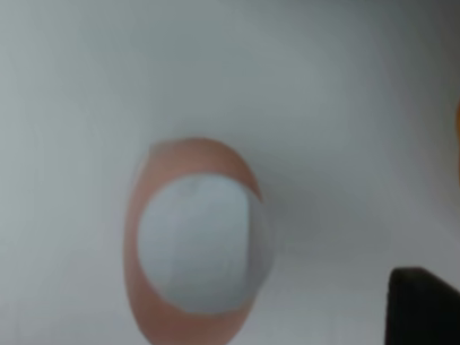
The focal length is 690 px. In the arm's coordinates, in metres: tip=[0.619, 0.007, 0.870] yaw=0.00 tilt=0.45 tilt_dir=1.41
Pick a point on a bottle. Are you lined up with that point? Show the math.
Bottle: pixel (196, 251)
Spot straight below the gripper: (144, 272)
Offset right in the picture ≈ 0.011 m
Offset up in the picture ≈ 0.005 m
Picture right, in the arm's axes = (cos(yaw), sin(yaw)) = (cos(0.00), sin(0.00)) = (1.000, 0.000)
Picture up, in the arm's axes = (-sin(yaw), cos(yaw)) = (0.000, 1.000)
Move = offset right × picture right + offset up × picture up = 0.011 × (1.000, 0.000) + 0.005 × (0.000, 1.000) = (0.011, 0.005) m
Goal = tip + move = (0.619, 0.007) + (0.011, 0.005) = (0.630, 0.012) m
Length of the move = √(0.011² + 0.005²) = 0.012 m
Lined up (within 0.02 m)? 0.012 < 0.02, so yes
